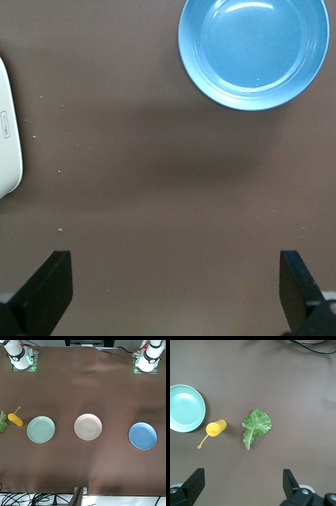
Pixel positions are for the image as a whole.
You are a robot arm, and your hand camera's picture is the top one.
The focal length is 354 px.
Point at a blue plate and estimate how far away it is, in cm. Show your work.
Location: (255, 33)
Edges: (178, 33), (329, 33)
Span in pixels = 329 - 178 = 151 px
Real span: about 19.8 cm
Distance = focal length * real span / span in pixels = 354 * 19.8 / 151 = 46.4 cm
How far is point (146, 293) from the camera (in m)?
0.598
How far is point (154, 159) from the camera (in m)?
0.535
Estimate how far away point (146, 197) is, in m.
0.552
